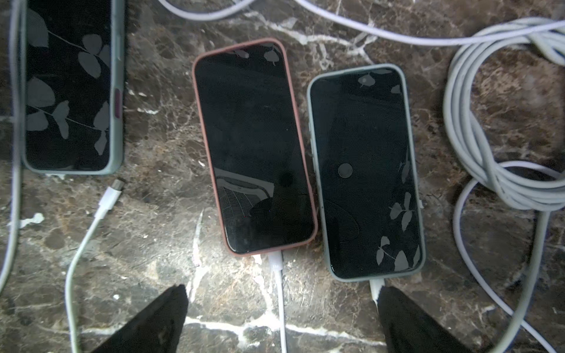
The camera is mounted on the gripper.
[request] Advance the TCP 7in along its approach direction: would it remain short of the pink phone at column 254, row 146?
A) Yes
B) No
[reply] B) No
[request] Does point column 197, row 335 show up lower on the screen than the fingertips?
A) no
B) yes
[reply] B) yes
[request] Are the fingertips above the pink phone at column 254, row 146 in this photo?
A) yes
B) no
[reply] B) no
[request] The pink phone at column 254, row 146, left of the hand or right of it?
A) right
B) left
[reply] B) left
